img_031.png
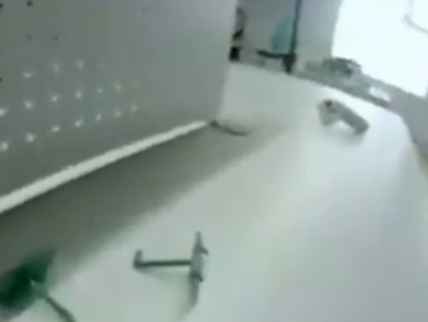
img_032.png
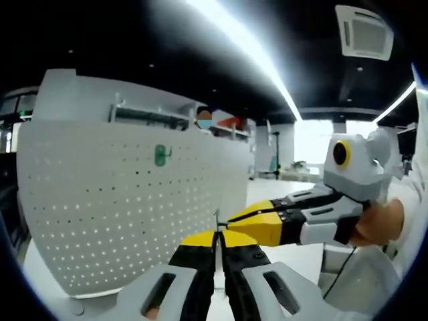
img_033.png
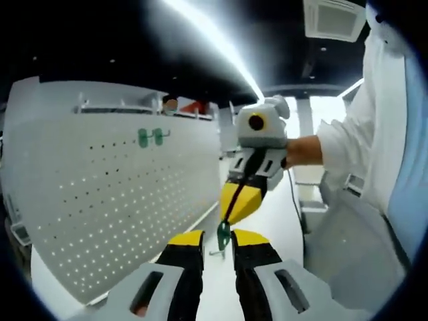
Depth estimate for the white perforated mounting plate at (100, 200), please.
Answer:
around 19.5 cm
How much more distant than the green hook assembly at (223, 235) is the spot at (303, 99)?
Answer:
around 406.0 cm
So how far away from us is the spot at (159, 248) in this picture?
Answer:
around 31.8 cm
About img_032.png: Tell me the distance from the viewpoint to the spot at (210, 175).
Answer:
around 40.5 cm
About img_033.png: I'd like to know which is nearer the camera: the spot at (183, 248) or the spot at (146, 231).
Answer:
the spot at (183, 248)
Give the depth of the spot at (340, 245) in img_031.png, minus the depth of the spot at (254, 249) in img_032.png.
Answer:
20.3 cm
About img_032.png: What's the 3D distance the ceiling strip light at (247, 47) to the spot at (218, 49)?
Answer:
around 55.6 cm
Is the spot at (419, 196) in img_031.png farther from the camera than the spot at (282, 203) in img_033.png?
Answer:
no
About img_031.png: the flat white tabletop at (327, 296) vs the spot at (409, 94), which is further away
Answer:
the spot at (409, 94)
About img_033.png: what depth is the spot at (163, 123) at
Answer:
around 35.1 cm
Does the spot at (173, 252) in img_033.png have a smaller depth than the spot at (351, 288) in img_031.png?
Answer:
yes
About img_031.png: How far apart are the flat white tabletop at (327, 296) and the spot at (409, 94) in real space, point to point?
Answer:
around 544.7 cm
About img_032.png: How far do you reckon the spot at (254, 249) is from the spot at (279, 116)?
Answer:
around 576.4 cm
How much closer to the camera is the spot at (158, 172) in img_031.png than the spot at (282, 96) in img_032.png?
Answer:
316.3 cm
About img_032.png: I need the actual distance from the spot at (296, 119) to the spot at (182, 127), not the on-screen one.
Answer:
around 423.4 cm
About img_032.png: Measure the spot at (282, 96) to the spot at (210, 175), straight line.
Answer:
around 417.6 cm
